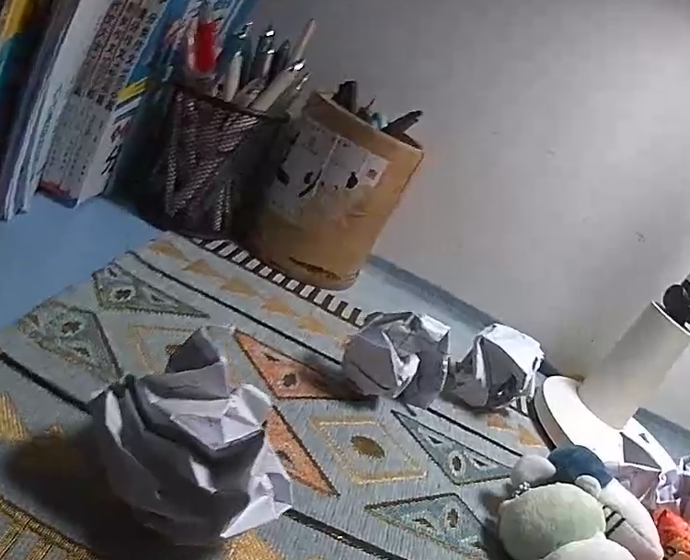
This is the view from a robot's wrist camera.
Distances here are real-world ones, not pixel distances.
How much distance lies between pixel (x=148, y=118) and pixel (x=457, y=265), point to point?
27.5 centimeters.
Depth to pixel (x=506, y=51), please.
41.9 centimeters.
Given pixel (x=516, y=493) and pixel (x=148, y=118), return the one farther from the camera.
Pixel (x=148, y=118).
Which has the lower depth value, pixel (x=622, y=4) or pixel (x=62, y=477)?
Pixel (x=62, y=477).
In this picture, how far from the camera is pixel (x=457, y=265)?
47.7 centimeters.
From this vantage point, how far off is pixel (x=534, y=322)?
47.9 centimeters.
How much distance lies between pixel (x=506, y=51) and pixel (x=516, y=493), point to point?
33.9 centimeters.
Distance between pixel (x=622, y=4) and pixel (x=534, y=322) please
29.4 centimeters.
